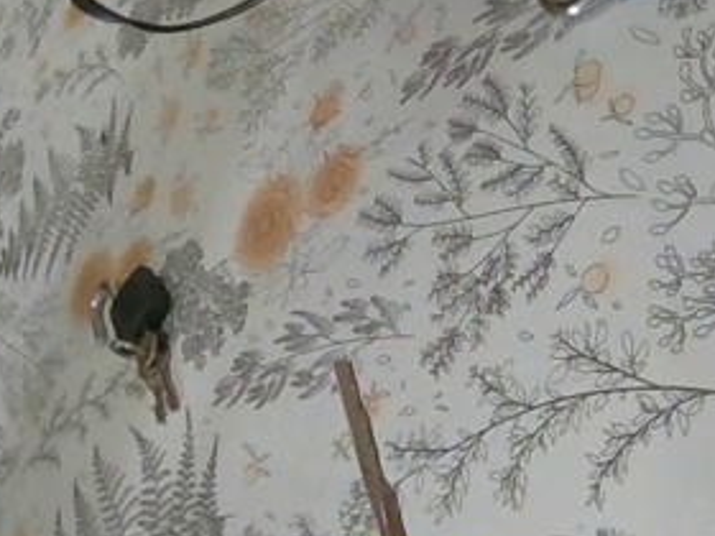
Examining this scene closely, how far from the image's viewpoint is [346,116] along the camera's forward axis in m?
0.403

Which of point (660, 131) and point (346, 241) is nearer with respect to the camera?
point (660, 131)

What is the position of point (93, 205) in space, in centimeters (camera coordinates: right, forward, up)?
(-14.4, 55.5, 3.5)

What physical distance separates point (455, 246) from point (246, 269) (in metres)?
0.120

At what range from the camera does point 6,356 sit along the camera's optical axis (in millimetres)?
577

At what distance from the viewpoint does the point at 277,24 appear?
0.466 m

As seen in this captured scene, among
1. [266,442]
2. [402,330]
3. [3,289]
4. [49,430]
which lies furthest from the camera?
[3,289]

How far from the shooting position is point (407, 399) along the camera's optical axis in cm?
32.8

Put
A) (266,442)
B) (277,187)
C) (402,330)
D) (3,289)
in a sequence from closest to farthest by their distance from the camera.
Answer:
(402,330)
(266,442)
(277,187)
(3,289)

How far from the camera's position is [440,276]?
334 millimetres

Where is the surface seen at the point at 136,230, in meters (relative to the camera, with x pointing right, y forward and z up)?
(-0.110, 0.507, 0.019)

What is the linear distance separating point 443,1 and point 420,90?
0.122ft

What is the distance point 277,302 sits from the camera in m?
0.399

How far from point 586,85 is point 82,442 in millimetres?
298

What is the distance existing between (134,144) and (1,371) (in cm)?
15.3

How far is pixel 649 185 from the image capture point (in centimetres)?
28.1

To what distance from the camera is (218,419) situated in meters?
0.405

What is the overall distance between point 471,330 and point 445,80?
0.327 ft

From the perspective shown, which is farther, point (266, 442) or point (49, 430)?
point (49, 430)

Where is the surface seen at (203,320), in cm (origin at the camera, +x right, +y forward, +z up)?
(-6.6, 43.6, -2.2)

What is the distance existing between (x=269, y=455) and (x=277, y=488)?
0.014 metres

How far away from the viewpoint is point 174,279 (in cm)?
46.3

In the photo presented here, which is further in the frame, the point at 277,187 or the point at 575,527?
the point at 277,187
